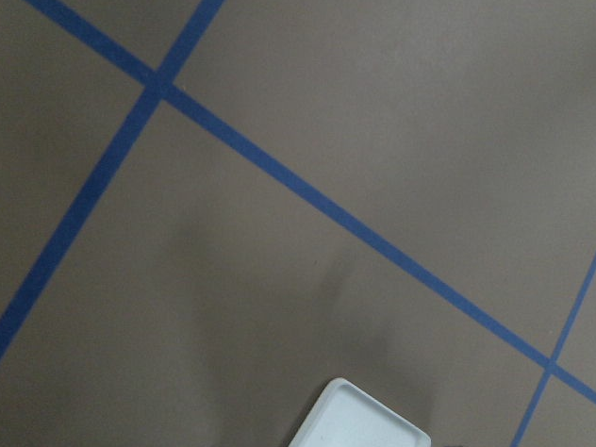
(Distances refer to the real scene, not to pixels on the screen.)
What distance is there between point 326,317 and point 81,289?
151 millimetres

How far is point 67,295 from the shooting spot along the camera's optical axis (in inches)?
8.99

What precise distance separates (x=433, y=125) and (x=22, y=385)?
29.7 centimetres

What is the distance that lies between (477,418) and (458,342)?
7.3cm

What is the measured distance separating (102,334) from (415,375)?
22.3 centimetres

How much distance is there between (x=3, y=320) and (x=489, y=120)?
34.2cm

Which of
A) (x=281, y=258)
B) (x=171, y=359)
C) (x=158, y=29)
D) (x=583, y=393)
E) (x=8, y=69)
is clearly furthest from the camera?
(x=583, y=393)

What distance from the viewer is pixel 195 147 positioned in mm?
246

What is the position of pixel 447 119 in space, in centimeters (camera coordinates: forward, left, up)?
(31.9, -10.8, 7.6)

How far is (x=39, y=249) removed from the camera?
221 mm

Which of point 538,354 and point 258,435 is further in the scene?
point 538,354

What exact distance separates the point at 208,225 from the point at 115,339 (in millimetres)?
80

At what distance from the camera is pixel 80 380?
0.23 meters

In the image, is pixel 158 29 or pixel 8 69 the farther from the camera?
pixel 158 29

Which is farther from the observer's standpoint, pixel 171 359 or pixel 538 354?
pixel 538 354

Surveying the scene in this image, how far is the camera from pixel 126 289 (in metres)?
0.24

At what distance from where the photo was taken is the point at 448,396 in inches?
13.65

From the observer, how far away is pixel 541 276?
1.253 ft

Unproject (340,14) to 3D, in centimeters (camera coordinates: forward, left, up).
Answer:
(27.1, -2.6, 12.9)

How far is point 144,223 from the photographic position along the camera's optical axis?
0.24 m

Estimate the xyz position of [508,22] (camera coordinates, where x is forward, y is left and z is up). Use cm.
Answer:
(32.9, -15.8, 15.1)

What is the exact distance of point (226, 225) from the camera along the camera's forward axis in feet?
0.85

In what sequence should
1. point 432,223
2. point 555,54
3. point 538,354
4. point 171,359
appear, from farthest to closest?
point 538,354
point 555,54
point 432,223
point 171,359
